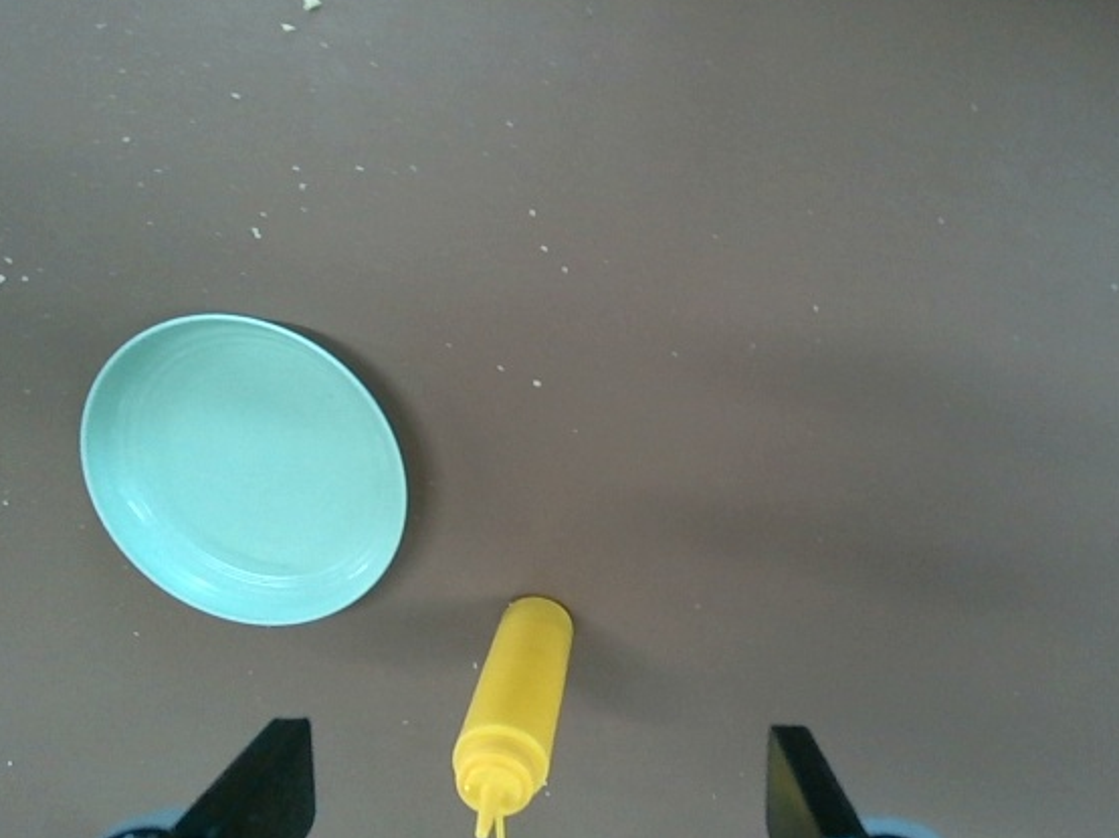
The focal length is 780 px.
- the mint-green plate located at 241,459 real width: 8 in
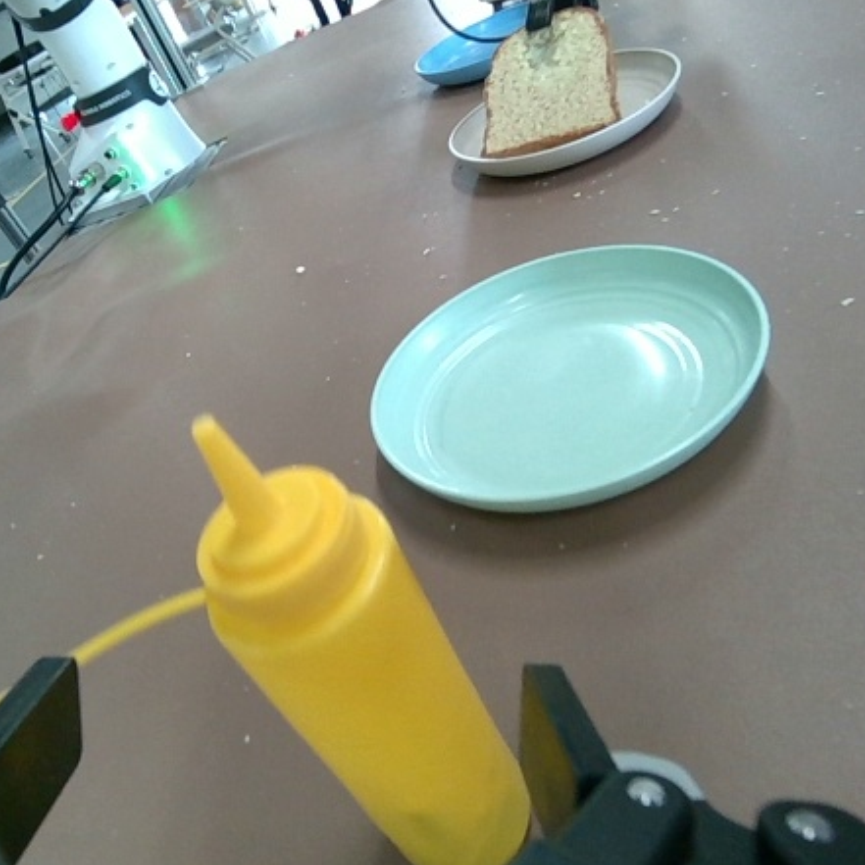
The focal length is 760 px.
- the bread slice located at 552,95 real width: 4 in
